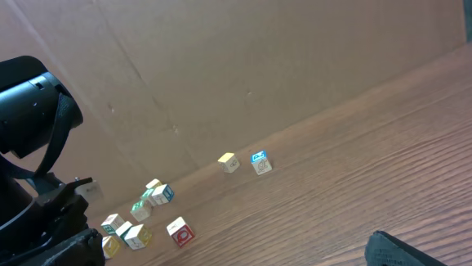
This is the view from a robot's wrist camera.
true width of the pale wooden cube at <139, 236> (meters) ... 0.042
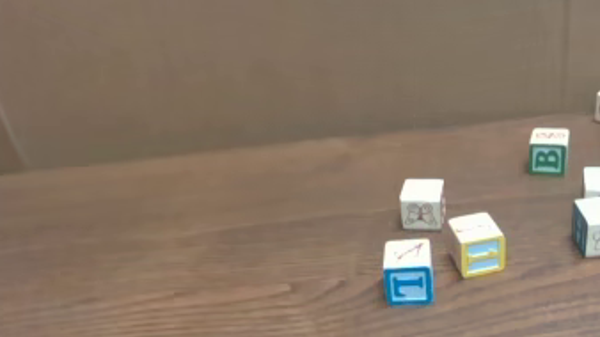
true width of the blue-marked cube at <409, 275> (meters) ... 0.030
